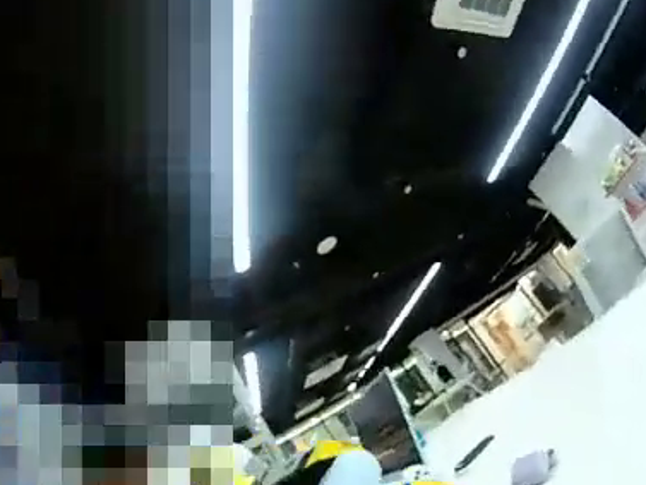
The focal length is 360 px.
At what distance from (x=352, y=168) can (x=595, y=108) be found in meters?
2.854

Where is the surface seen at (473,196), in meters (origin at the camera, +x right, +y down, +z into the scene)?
(1.911, -0.653, 4.365)

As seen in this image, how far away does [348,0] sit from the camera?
5.922 ft

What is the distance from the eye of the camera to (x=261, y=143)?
2.365 metres

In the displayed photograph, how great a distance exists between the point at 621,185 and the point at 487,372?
341.9cm

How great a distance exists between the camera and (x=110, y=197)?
2012 mm

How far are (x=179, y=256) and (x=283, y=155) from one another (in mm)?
1107

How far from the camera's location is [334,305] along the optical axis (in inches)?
180.38

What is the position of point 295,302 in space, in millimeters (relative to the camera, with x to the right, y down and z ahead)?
(-311, 673, 4037)

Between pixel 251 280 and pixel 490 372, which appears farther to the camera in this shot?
pixel 490 372

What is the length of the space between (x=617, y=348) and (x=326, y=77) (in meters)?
2.191

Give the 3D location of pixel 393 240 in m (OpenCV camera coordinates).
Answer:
(0.810, -0.029, 4.166)

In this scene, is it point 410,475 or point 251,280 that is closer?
point 410,475

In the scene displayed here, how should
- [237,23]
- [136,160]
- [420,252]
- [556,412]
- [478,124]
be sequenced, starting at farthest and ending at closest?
1. [420,252]
2. [478,124]
3. [136,160]
4. [237,23]
5. [556,412]

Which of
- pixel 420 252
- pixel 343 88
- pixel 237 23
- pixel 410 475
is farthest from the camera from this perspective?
pixel 420 252

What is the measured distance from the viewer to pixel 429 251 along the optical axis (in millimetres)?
4835

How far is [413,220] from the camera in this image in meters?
4.070

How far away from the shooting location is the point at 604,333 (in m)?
0.666

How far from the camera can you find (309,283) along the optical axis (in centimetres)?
391.7

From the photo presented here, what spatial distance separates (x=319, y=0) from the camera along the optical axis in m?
1.742

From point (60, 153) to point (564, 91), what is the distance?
17.098ft

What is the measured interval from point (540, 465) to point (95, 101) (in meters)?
2.163

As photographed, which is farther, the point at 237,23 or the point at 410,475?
the point at 237,23
